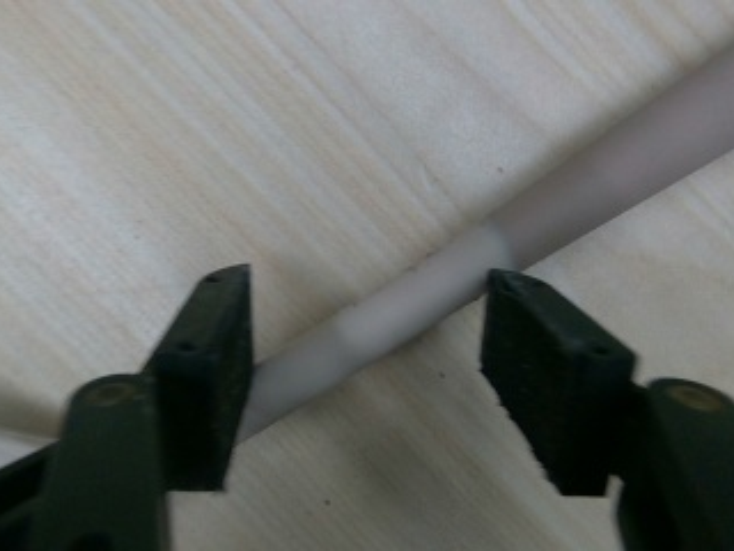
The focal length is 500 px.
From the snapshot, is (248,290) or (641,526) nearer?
(641,526)

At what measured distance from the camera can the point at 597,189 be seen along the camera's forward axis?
12.0 cm

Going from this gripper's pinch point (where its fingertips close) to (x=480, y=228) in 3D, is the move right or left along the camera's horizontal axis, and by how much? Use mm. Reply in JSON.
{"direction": "right", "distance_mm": 27}

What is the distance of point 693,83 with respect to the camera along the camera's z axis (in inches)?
4.85

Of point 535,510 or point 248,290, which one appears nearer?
point 248,290

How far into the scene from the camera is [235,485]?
0.405ft

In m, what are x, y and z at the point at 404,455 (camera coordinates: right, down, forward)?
(0.009, 0.046, 0.129)

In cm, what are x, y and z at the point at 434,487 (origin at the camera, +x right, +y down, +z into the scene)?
(1.7, 5.5, 13.1)

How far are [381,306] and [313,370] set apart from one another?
22mm

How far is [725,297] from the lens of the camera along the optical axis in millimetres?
136

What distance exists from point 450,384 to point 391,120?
0.067 m

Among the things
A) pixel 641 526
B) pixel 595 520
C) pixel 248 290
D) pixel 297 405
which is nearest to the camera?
pixel 641 526

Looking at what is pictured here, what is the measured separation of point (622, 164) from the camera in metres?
0.120

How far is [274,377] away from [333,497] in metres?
0.046

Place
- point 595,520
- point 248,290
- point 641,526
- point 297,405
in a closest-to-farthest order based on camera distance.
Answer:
point 641,526, point 248,290, point 297,405, point 595,520

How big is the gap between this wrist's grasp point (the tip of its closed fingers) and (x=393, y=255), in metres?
0.017

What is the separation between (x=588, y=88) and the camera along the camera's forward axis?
12.7 cm

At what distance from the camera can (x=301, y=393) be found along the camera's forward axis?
0.342 feet

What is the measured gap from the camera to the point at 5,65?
0.108 m

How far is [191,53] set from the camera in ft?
0.372

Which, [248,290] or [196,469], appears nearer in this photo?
[196,469]

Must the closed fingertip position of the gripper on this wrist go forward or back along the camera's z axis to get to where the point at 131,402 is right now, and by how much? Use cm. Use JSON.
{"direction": "back", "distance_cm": 5.1}

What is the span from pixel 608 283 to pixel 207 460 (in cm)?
10.7

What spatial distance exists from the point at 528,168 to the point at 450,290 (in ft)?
0.144

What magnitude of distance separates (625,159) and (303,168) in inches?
2.93

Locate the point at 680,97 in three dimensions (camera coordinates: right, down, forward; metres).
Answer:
(0.073, -0.042, 0.122)

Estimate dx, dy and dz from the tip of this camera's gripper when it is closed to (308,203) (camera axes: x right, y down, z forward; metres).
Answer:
(-0.013, -0.024, 0.007)
